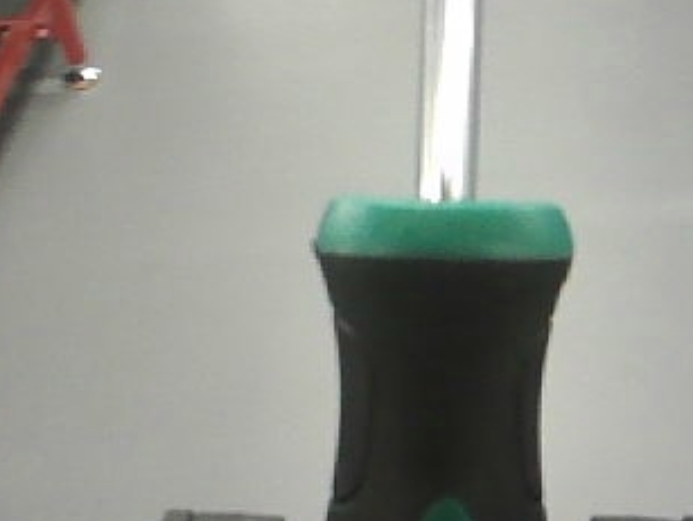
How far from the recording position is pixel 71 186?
224.9 cm

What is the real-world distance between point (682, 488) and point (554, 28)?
1.431m

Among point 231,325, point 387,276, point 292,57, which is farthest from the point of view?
point 292,57

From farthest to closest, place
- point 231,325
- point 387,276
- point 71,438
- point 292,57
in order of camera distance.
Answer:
point 292,57 → point 231,325 → point 71,438 → point 387,276

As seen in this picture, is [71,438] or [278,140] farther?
[278,140]

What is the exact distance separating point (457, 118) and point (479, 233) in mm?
110

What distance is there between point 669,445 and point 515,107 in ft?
3.279

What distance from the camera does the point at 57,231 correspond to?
6.956ft

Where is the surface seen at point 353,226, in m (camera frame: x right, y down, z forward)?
(0.001, -0.003, 0.103)

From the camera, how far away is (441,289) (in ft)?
0.332

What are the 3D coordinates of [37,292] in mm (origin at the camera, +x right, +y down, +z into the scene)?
(-525, 55, 1970)

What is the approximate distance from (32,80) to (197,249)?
85.6 centimetres

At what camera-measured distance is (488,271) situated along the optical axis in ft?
0.329

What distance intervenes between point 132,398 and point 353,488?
1666mm

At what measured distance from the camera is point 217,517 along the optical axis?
0.114m

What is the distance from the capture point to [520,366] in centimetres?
10.5

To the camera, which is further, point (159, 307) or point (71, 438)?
point (159, 307)

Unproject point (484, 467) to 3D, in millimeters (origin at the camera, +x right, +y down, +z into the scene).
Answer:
(13, 20, 104)

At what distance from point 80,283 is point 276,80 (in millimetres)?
761

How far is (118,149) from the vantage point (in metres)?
2.344

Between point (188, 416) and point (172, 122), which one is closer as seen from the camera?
point (188, 416)

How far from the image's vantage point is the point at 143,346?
1824mm

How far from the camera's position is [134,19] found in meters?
2.870
